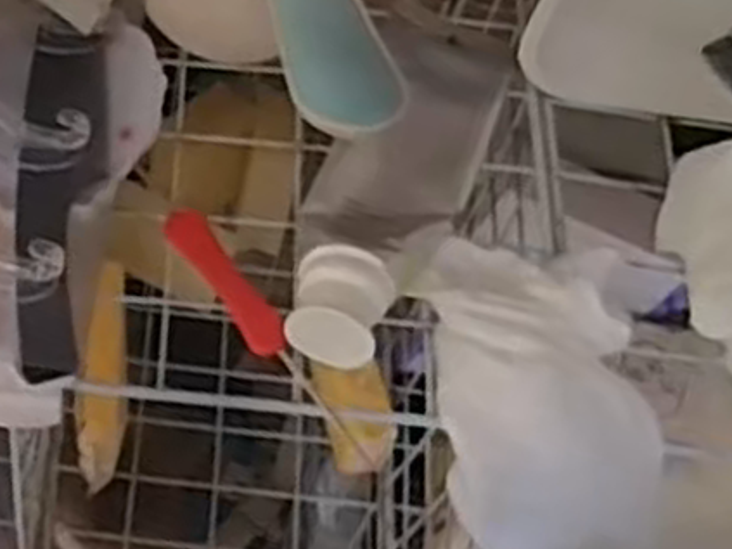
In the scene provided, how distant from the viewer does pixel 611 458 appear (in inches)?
18.65

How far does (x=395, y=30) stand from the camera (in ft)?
1.81

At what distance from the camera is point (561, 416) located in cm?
45.1

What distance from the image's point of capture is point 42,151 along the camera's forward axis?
461mm

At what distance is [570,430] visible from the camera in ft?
1.49

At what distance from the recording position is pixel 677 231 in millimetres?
484

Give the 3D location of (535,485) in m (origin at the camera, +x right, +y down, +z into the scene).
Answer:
(0.055, 0.071, 0.462)

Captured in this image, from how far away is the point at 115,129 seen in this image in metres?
0.48

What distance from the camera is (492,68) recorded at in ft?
1.80

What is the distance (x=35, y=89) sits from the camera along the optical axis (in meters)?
0.48
